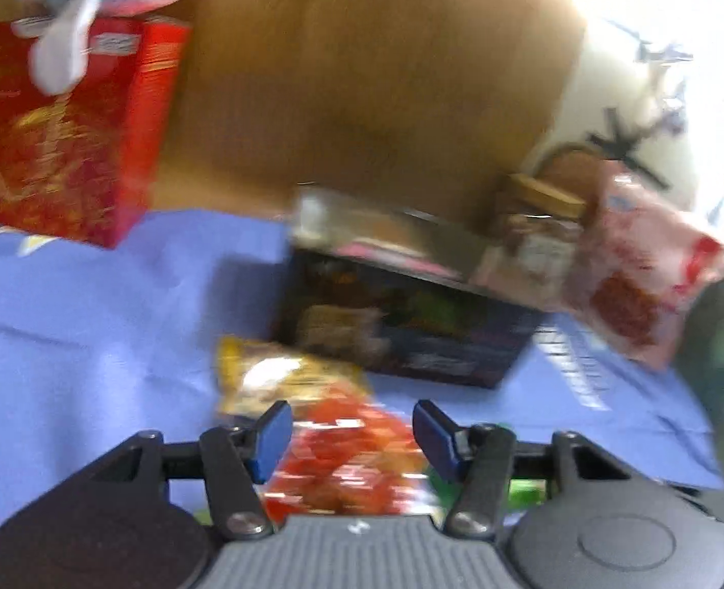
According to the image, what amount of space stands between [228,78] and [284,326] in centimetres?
26.4

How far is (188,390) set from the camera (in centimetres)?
19.4

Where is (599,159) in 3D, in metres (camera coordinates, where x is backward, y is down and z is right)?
(-0.419, -0.188, 0.322)

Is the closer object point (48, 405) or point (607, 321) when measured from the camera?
point (48, 405)

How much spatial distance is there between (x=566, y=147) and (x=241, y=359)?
454 millimetres

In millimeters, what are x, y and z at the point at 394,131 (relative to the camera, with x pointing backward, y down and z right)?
(-379, -174, 34)

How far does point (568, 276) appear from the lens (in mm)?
477

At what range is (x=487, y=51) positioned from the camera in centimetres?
32.7

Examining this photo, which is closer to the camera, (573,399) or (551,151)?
(573,399)

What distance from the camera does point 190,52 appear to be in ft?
0.959

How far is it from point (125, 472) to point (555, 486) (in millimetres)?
98

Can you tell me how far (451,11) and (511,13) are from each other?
69 mm

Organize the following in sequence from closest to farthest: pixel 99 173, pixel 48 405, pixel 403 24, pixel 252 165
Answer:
pixel 48 405 < pixel 99 173 < pixel 403 24 < pixel 252 165

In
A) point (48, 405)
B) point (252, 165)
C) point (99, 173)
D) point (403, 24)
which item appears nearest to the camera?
point (48, 405)

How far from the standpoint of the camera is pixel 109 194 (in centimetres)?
24.8

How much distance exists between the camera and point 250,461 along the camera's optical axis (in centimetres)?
8.2

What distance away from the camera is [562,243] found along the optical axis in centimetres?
37.7

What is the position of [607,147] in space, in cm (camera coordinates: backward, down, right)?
(-41.7, -21.0, 33.9)

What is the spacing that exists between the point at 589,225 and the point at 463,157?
0.688 ft

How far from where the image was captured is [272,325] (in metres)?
0.237

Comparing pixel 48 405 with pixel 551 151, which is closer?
pixel 48 405

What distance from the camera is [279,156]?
0.377m

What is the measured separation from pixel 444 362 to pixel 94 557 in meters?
0.253
